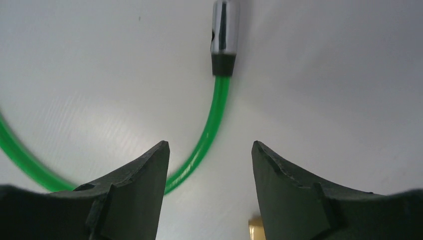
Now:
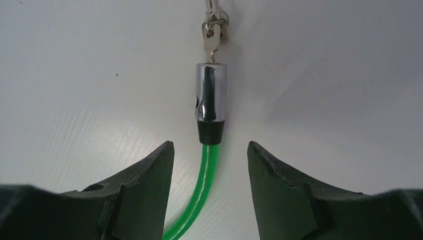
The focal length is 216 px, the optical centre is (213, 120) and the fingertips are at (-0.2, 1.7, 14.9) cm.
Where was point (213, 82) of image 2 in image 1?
[228, 15]
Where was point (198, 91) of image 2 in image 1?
[214, 24]
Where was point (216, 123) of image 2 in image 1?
[228, 56]
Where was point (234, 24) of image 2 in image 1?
out of view
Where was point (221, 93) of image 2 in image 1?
[234, 26]
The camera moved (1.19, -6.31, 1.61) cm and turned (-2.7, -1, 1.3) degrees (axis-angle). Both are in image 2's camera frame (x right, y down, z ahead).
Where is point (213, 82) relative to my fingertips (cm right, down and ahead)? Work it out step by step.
Match in image 1: (228, 15)
Lens distortion: small
Without the rotation = (228, 15) rotated by (2.7, 1, -1.3) degrees = (230, 2)
Parallax in y = 2 - 82 = -80 px
Pixels from centre = 2 - 120 = -118 px
Depth = (focal length * move down - pixels from centre * move ahead) / parallax = (216 * (-6.31) - (-118) * 1.61) / (-80) = (-1362.96 - (-189.98)) / (-80) = -1172.98 / (-80) = 14.7 cm
Right of the camera = (x - centre x) * depth / focal length = (213 - 213) * 14.7 / 216 = 0.0 cm
Down from the camera = (y - centre y) * depth / focal length = (82 - 120) * 14.7 / 216 = -2.6 cm
From the fingertips = (right, down, depth) - fingertips = (0.0, -2.6, 14.7) - (-0.2, 1.7, 14.9) = (0.2, -4.3, -0.2) cm
Between the fingers? no
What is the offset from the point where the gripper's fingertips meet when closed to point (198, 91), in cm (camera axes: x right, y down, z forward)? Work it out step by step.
Match in image 1: (214, 24)
Lens distortion: small
Without the rotation = (214, 24) rotated by (2.7, 1, -1.3) degrees = (215, 11)
Parallax in y = 11 - 91 = -80 px
Pixels from centre = 11 - 120 = -109 px
Depth = (focal length * move down - pixels from centre * move ahead) / parallax = (216 * (-6.31) - (-109) * 1.61) / (-80) = (-1362.96 - (-175.49)) / (-80) = -1187.47 / (-80) = 14.8 cm
Right of the camera = (x - centre x) * depth / focal length = (198 - 213) * 14.8 / 216 = -1.0 cm
Down from the camera = (y - centre y) * depth / focal length = (91 - 120) * 14.8 / 216 = -2.0 cm
From the fingertips = (right, down, depth) - fingertips = (-1.0, -2.0, 14.8) - (-0.2, 1.7, 14.9) = (-0.8, -3.7, -0.1) cm
Between the fingers? no
